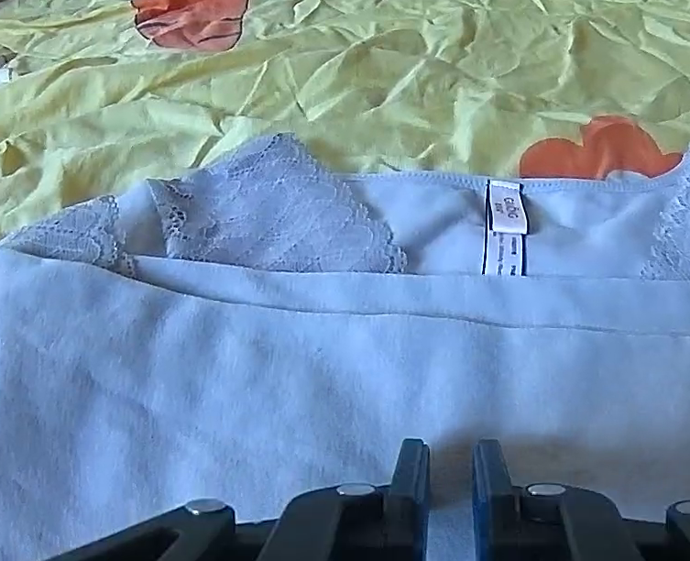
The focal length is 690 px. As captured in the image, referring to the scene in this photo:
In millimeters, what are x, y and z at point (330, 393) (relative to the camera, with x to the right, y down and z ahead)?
(-4, 30, 183)

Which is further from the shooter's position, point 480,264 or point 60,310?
point 480,264

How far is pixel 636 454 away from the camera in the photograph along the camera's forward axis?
161 millimetres

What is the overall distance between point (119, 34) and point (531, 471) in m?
0.379

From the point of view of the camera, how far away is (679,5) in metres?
0.432

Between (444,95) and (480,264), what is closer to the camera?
(480,264)

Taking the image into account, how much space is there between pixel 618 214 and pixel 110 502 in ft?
0.664

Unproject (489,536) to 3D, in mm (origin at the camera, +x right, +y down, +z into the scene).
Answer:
(20, 37, 93)

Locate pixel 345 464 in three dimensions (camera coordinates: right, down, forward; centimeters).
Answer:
(0.0, 4.6, 16.7)

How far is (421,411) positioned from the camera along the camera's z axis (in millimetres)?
179

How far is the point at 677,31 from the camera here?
0.395m

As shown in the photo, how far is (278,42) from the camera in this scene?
37.5cm

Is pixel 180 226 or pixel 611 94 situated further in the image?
pixel 611 94

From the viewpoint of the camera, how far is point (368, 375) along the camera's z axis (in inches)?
7.43

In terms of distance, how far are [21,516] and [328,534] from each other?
102 mm

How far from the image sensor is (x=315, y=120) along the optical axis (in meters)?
0.303

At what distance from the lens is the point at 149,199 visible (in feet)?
0.818

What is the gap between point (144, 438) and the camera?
0.556 feet

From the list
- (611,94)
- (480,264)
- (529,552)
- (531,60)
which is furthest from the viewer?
(531,60)

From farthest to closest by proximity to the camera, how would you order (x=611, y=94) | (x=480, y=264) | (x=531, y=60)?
1. (x=531, y=60)
2. (x=611, y=94)
3. (x=480, y=264)

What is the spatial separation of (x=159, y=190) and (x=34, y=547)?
0.481 feet

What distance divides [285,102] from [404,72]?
0.221ft

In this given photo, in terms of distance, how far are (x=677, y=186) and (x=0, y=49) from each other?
1.415 ft
